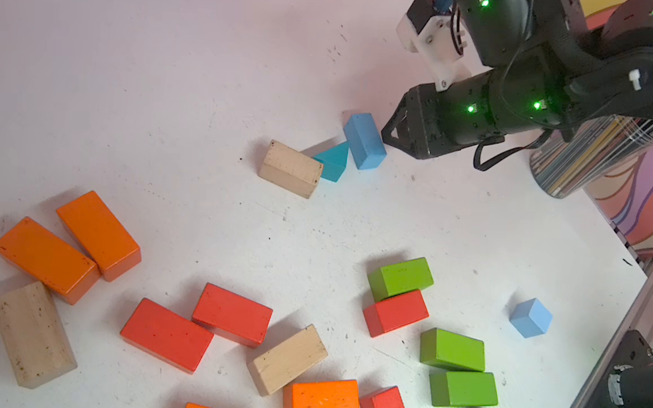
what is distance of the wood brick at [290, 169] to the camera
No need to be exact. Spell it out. thirty-nine centimetres
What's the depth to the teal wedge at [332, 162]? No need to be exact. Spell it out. forty-two centimetres
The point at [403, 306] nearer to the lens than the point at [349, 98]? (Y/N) Y
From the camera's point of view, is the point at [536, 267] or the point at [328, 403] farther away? the point at [536, 267]
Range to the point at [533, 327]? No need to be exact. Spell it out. forty-three centimetres
